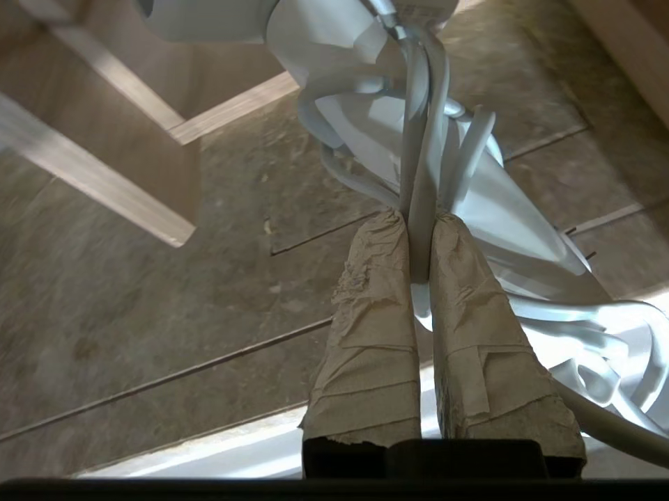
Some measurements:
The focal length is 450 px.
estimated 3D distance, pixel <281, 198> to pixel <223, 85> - 11.9 centimetres
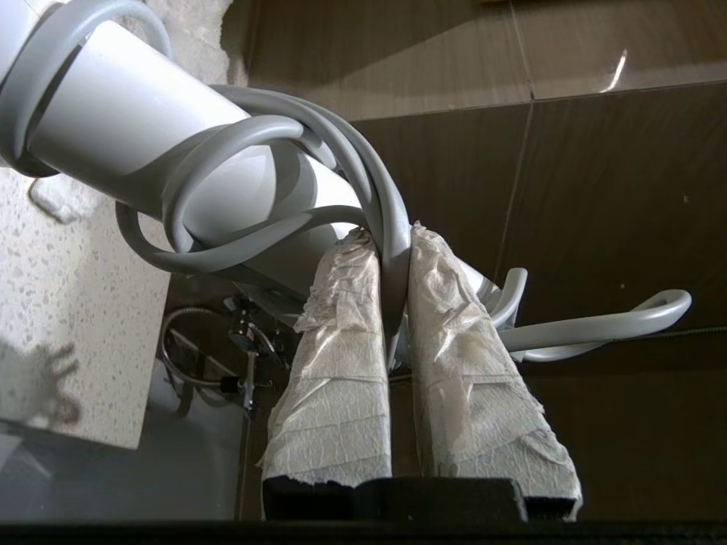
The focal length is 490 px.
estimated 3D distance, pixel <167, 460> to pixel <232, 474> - 22.1 centimetres
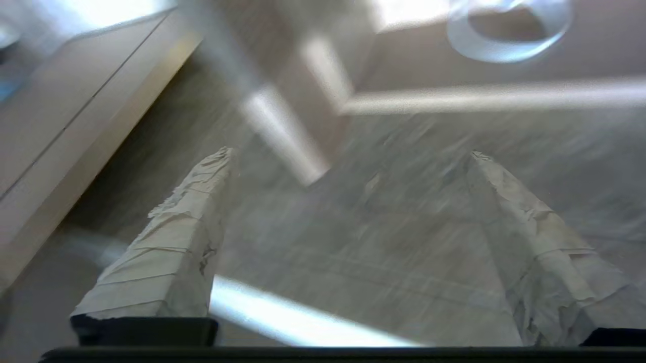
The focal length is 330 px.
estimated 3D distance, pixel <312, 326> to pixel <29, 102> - 73.1 centimetres
